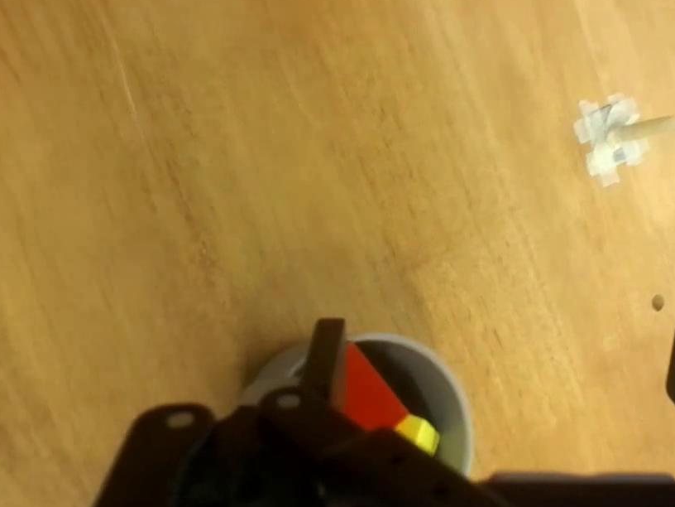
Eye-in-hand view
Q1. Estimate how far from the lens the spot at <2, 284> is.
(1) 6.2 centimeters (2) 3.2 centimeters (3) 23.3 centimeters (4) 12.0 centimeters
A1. 3

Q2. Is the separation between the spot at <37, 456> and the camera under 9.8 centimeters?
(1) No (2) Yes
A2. 1

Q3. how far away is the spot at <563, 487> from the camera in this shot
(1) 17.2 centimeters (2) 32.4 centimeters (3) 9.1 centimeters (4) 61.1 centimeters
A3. 3

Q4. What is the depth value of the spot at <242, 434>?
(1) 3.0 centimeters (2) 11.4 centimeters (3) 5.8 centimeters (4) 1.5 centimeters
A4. 2

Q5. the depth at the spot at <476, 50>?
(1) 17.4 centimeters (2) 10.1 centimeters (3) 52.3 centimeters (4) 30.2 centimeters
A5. 4

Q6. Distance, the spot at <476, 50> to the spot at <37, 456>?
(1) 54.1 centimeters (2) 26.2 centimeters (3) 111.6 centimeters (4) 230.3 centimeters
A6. 2

